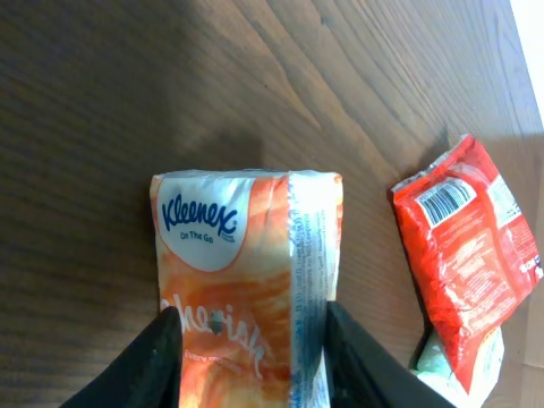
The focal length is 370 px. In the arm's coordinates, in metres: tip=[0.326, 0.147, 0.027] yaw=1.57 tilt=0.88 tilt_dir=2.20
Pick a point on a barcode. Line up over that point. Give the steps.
Barcode: pixel (442, 202)
Where the gripper would land: (245, 337)
Gap right in the picture: about 0.183 m
Gap up in the picture: about 0.042 m
Picture right, in the arm's axes = (cos(yaw), sin(yaw)) = (cos(1.57), sin(1.57)) = (0.001, 1.000)
Picture up, in the arm's axes = (-sin(yaw), cos(yaw)) = (-1.000, 0.001)
Move = gap right * picture right + gap up * picture up = 0.183 * (0.001, 1.000) + 0.042 * (-1.000, 0.001) = (-0.042, 0.183) m
Goal = tip + move = (0.326, 0.147) + (-0.042, 0.183) = (0.284, 0.330) m
Length of the move = sqrt((-0.042)^2 + 0.183^2) = 0.188 m
Lined up already (within 0.02 m)? 0.188 >= 0.02, so no
